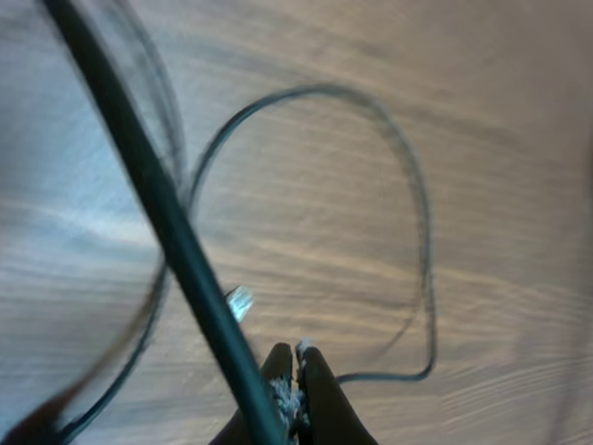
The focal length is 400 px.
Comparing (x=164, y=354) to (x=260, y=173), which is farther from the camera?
(x=260, y=173)

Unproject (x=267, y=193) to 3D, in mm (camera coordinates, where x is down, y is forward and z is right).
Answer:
(-14, 192, -14)

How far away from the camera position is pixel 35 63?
135 mm

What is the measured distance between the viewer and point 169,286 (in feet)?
0.548

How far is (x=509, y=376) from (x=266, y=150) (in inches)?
12.14

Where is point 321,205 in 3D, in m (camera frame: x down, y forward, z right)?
(-0.009, 0.212, 0.013)

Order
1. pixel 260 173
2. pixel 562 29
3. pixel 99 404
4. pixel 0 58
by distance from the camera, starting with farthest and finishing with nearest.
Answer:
pixel 562 29 > pixel 260 173 > pixel 99 404 > pixel 0 58

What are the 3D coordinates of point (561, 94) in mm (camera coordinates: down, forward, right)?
(-123, 381, 256)

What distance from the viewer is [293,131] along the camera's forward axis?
19.9cm

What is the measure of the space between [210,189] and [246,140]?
0.094ft

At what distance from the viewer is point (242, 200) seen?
0.606 ft

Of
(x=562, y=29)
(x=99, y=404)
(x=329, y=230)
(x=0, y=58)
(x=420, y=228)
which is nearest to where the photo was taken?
(x=0, y=58)

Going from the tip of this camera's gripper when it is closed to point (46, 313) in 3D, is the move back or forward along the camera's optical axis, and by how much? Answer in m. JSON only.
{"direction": "forward", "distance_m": 0.046}

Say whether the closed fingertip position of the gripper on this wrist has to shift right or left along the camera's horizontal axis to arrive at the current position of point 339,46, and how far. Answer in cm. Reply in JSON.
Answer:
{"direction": "right", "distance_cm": 2.3}

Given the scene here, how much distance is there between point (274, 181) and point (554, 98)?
0.324 meters

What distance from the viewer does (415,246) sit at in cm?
26.0

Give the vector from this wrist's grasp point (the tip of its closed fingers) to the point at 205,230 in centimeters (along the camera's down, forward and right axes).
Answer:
(-3.0, 8.0, -3.9)

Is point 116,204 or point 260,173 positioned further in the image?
point 260,173

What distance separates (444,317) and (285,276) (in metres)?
0.144

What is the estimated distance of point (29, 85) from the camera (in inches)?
5.30

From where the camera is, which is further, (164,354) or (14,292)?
(164,354)

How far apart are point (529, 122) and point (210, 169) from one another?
0.301 meters

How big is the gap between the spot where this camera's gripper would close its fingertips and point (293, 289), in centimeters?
10.9

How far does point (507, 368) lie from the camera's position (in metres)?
0.345

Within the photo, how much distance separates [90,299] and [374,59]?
0.623 ft

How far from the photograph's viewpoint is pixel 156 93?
15.9cm

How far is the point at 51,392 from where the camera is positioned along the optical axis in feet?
0.470
